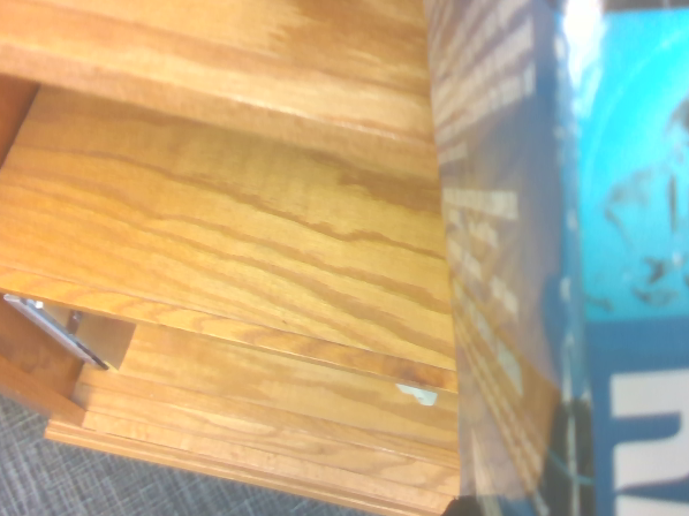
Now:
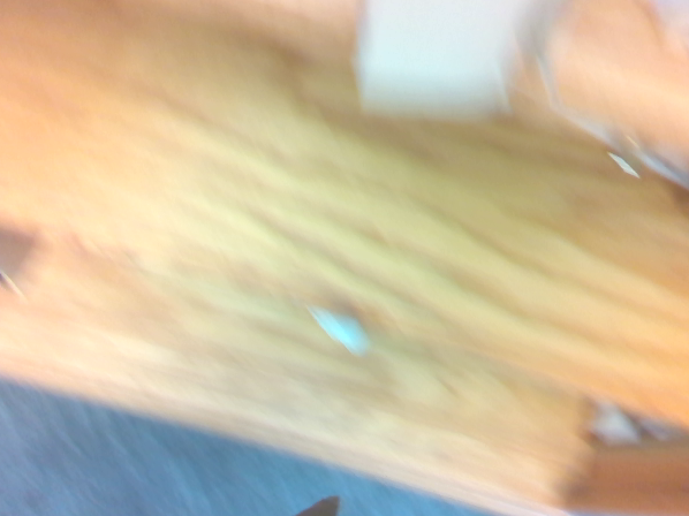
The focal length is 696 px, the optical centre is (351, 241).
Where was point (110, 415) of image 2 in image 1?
[214, 493]
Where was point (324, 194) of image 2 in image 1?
[379, 264]
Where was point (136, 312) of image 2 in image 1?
[229, 392]
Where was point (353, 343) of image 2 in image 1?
[437, 405]
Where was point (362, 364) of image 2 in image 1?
[449, 425]
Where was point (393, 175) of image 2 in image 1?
[443, 240]
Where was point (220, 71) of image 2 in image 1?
[275, 165]
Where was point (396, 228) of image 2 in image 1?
[451, 290]
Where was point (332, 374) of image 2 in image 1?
[420, 438]
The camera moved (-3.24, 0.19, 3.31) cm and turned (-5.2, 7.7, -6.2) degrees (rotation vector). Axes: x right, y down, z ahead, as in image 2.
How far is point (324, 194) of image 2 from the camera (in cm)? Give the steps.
Same point in image 1: (379, 264)
Lens distortion: small
With the camera's turn undone = (379, 264) rotated by (5.2, -7.7, 6.2) degrees = (286, 199)
Shift in x = 286 − 324 = -38 px
Pixels from centre = 286 − 351 = -65 px
Depth = (focal length × move right − pixels from centre × move ahead) / shift = (696 × (-3.24) − (-65) × 3.31) / (-38) = (-2255.04 − (-215.15)) / (-38) = -2039.89 / (-38) = 53.7 cm
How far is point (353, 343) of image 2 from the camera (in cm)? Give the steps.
Same point in image 1: (437, 405)
Lens distortion: small
With the camera's turn undone = (437, 405) rotated by (5.2, -7.7, 6.2) degrees = (328, 342)
Shift in x = 328 − 353 = -25 px
Pixels from centre = 328 − 351 = -23 px
Depth = (focal length × move right − pixels from centre × move ahead) / shift = (696 × (-3.24) − (-23) × 3.31) / (-25) = (-2255.04 − (-76.13)) / (-25) = -2178.91 / (-25) = 87.2 cm
